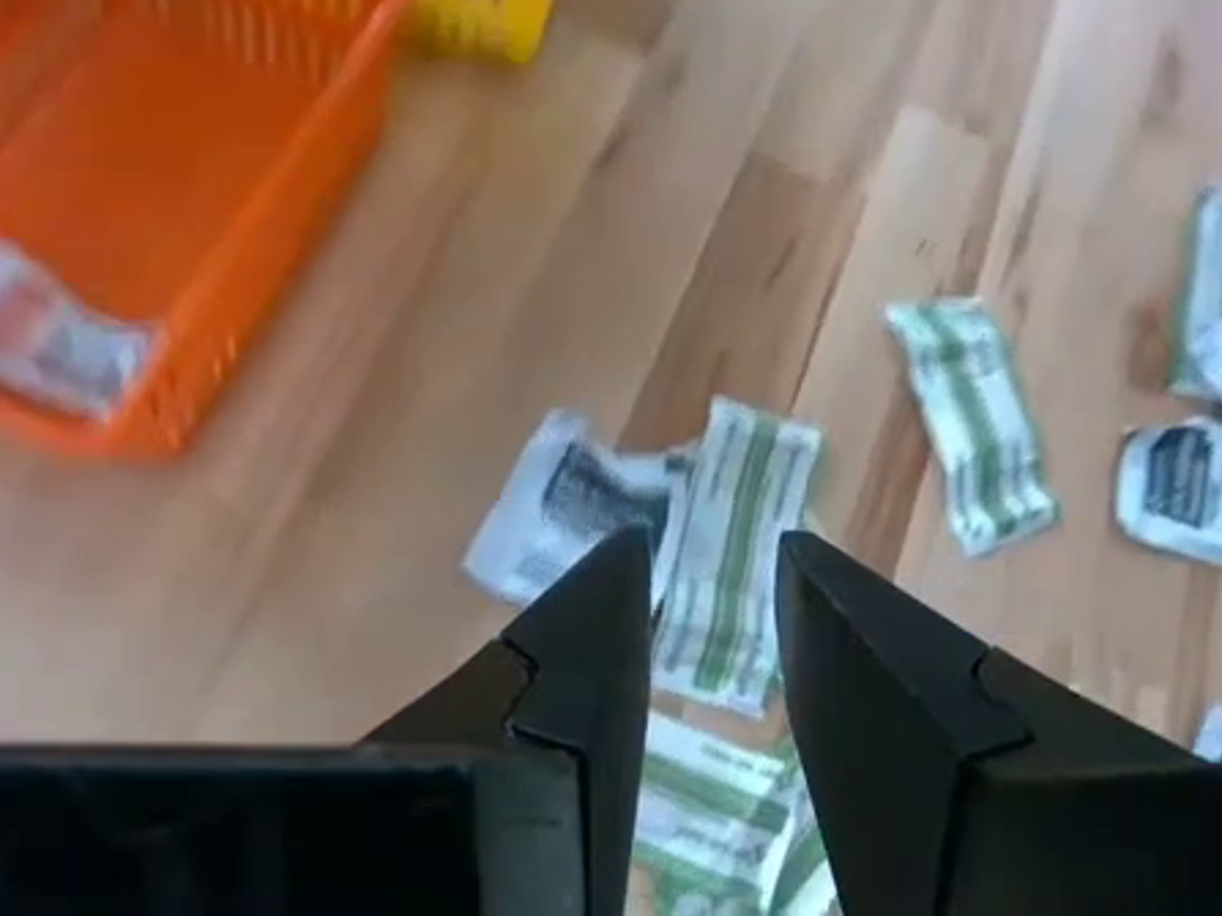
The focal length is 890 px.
(1) Where along the depth axis is the scattered white-and-green flat sachets near <958, 425>, counting from the camera? Roughly is fine.
Solution: 11 inches
(2) Figure out the length of the scattered white-and-green flat sachets near <958, 425>. Roughly is fine.
Solution: 3 inches
